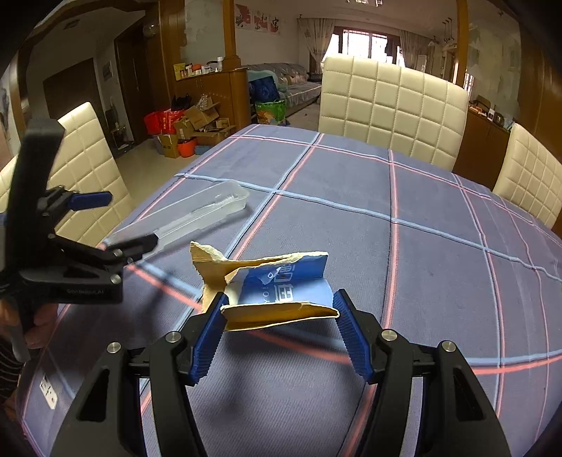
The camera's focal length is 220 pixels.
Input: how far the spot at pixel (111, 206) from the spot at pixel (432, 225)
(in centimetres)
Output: 72.5 cm.
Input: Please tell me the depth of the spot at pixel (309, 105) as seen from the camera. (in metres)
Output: 3.476 m.
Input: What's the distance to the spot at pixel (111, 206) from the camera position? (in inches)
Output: 18.6 in.
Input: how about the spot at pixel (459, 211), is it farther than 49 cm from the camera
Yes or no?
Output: No.
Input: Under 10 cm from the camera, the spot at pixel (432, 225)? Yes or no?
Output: No.
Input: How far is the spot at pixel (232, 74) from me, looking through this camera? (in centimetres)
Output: 158.0 cm.
